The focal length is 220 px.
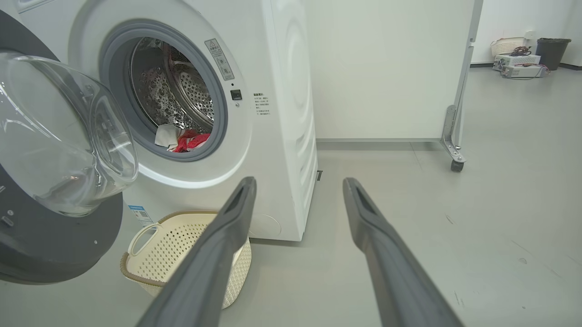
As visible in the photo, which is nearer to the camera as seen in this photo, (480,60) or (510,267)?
(510,267)

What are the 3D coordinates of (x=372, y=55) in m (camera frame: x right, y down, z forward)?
(0.315, -0.489, 0.864)

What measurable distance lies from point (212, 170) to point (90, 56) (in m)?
0.367

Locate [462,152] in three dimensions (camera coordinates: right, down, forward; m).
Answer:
(0.802, -0.137, 1.037)

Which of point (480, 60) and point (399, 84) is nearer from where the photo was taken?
point (399, 84)

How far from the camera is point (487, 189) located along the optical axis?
80.9cm

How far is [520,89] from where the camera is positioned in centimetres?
174.2

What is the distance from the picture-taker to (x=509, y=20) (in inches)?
83.91

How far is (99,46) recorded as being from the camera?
467mm

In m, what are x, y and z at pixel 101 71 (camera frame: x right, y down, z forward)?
(-0.434, -0.253, 0.497)

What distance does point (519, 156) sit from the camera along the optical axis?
37.77 inches

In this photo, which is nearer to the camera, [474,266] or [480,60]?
[474,266]

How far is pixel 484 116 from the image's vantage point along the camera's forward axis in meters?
1.365

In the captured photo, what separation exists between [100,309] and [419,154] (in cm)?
131.9

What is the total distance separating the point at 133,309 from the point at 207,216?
11.92 inches

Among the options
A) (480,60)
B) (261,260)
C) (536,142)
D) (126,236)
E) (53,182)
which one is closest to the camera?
(53,182)

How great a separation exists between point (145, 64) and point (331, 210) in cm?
71.5

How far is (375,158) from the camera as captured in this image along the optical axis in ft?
3.562

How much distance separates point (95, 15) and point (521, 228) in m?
1.208

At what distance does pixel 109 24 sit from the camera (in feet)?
1.424

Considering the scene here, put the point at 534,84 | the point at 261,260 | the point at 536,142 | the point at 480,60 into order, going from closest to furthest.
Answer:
1. the point at 261,260
2. the point at 536,142
3. the point at 534,84
4. the point at 480,60

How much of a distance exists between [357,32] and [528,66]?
89.40 inches

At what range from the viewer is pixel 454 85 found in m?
0.869
